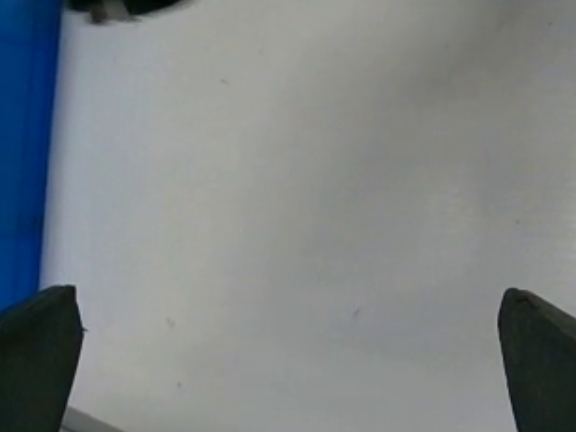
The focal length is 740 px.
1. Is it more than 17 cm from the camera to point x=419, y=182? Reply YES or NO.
YES
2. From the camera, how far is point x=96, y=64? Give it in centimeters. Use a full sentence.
Point x=96, y=64 is at a depth of 58.6 cm.
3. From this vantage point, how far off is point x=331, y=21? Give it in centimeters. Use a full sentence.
Point x=331, y=21 sits 39.2 cm from the camera.
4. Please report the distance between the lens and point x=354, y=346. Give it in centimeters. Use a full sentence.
Point x=354, y=346 appears at a camera distance of 36.5 cm.
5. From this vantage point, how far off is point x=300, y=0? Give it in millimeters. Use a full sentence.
Seen from the camera, point x=300, y=0 lies at a depth of 412 mm.
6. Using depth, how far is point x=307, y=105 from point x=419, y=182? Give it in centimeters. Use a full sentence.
The 3D distance between point x=307, y=105 and point x=419, y=182 comes to 9.0 cm.
